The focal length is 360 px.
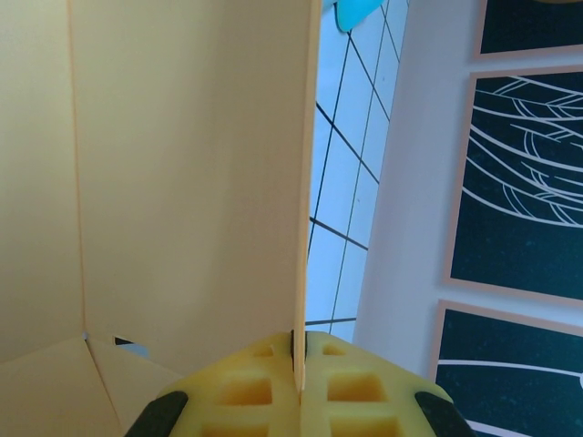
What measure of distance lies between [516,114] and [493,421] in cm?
41.6

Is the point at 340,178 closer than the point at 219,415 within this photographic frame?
No

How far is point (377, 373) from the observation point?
69 mm

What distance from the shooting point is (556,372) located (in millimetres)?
431

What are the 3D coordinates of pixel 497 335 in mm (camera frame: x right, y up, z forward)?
(269, -147, 464)

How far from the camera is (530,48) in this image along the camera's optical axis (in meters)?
0.521

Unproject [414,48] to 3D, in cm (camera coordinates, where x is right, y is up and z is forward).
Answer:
(20.5, 28.8, 59.2)

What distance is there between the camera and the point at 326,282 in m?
0.394

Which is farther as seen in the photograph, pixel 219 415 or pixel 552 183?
pixel 552 183

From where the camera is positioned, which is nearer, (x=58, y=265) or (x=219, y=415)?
(x=219, y=415)

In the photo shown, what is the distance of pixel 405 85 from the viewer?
57.8 cm

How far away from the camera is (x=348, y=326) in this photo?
0.482 m

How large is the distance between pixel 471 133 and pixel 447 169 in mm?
64

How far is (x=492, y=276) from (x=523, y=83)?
0.930 ft

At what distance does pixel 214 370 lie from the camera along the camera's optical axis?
0.071 m

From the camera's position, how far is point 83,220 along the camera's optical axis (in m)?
0.180

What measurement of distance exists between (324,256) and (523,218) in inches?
11.69

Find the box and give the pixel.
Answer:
(182, 181)
